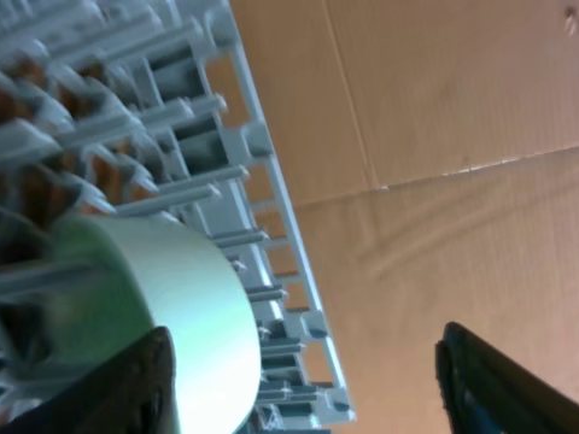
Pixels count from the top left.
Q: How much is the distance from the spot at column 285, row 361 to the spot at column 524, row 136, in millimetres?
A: 320 millimetres
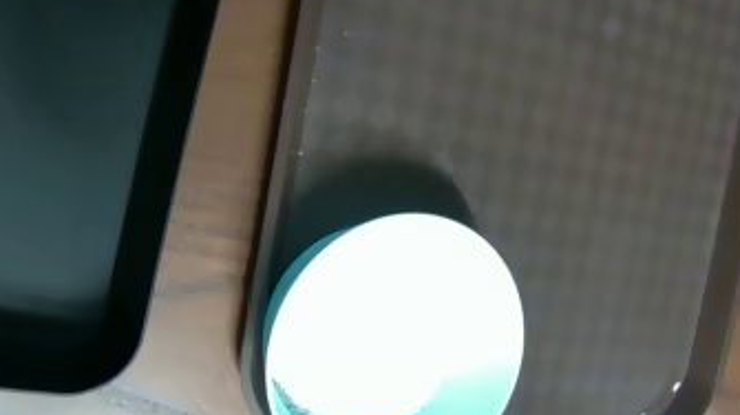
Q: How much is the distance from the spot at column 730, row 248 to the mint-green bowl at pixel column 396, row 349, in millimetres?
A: 231 millimetres
